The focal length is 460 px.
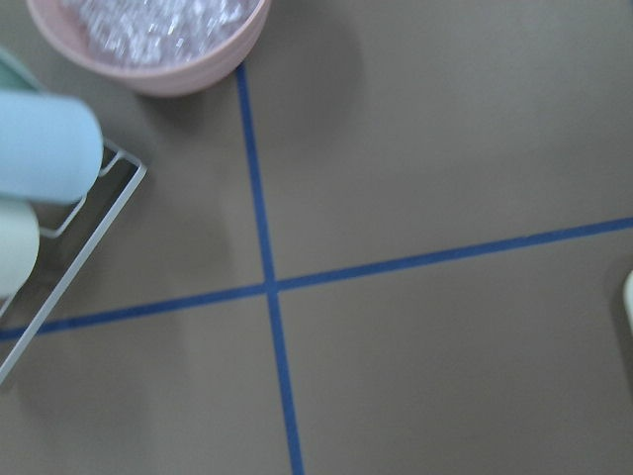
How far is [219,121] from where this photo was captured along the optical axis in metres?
0.436

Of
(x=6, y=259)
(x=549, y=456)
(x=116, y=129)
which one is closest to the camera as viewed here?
(x=6, y=259)

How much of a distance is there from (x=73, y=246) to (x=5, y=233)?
0.358ft

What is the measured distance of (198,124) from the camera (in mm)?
436

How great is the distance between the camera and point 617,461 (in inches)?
15.01

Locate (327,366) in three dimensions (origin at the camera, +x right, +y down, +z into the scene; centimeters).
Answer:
(0.9, 10.9, 39.6)

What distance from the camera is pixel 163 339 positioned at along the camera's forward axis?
400mm

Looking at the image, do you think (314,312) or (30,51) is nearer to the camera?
(314,312)

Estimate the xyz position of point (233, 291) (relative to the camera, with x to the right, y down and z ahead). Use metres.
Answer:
(-0.074, 0.045, 0.407)

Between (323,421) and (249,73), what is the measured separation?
32.6 cm

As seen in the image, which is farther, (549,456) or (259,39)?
(259,39)

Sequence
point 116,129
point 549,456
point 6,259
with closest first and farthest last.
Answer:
point 6,259, point 549,456, point 116,129

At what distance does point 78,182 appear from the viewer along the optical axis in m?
0.327

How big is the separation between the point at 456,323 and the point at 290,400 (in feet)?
0.519

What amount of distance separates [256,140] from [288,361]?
0.205m

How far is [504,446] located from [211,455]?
0.245 m

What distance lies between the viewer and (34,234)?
32.0 centimetres

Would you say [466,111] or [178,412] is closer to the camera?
[178,412]

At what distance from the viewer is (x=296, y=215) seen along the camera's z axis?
1.379ft

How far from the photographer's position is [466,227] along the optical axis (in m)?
0.418

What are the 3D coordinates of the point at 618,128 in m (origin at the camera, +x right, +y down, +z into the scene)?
(0.286, -0.106, 0.435)

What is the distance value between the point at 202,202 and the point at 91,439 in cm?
22.2

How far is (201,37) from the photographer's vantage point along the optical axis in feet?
1.255
